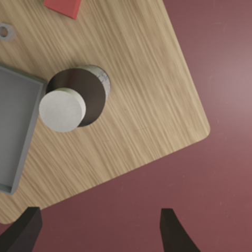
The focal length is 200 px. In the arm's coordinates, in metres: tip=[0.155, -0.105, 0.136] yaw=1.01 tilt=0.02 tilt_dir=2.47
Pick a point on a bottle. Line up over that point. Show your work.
Bottle: at (69, 103)
Spot straight below the gripper: (114, 112)
Error right in the image ≈ -0.026 m
Error up in the image ≈ 0.046 m
Image right, in the arm's axes = (cos(yaw), sin(yaw)) = (cos(1.01), sin(1.01)) = (0.532, 0.847)
Image up, in the arm's axes = (-sin(yaw), cos(yaw)) = (-0.847, 0.532)
Move = error right × image right + error up × image up = -0.026 × (0.532, 0.847) + 0.046 × (-0.847, 0.532) = (-0.053, 0.002) m
New position = tip + move = (0.155, -0.105) + (-0.053, 0.002) = (0.102, -0.103) m
Length of the move = √((-0.053)² + 0.002²) = 0.053 m
Lined up already (within 0.02 m)? 0.053 ≥ 0.02, so no
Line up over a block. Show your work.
Block: at (64, 7)
Spot straight below the gripper: (114, 112)
Error right in the image ≈ -0.058 m
Error up in the image ≈ 0.129 m
Image right, in the arm's axes = (cos(yaw), sin(yaw)) = (cos(1.01), sin(1.01)) = (0.532, 0.847)
Image up, in the arm's axes = (-sin(yaw), cos(yaw)) = (-0.847, 0.532)
Move = error right × image right + error up × image up = -0.058 × (0.532, 0.847) + 0.129 × (-0.847, 0.532) = (-0.140, 0.020) m
New position = tip + move = (0.155, -0.105) + (-0.140, 0.020) = (0.015, -0.085) m
Length of the move = √((-0.140)² + 0.020²) = 0.141 m
Lined up already (within 0.02 m)? 0.141 ≥ 0.02, so no
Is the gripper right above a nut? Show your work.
Nut: at (0, 32)
Spot straight below the gripper: (114, 112)
Error right in the image ≈ -0.143 m
Error up in the image ≈ 0.102 m
Image right, in the arm's axes = (cos(yaw), sin(yaw)) = (cos(1.01), sin(1.01)) = (0.532, 0.847)
Image up, in the arm's axes = (-sin(yaw), cos(yaw)) = (-0.847, 0.532)
Move = error right × image right + error up × image up = -0.143 × (0.532, 0.847) + 0.102 × (-0.847, 0.532) = (-0.162, -0.067) m
New position = tip + move = (0.155, -0.105) + (-0.162, -0.067) = (-0.007, -0.172) m
Length of the move = √((-0.162)² + (-0.067)²) = 0.175 m
Lined up (within 0.02 m)? 0.175 ≥ 0.02, so no
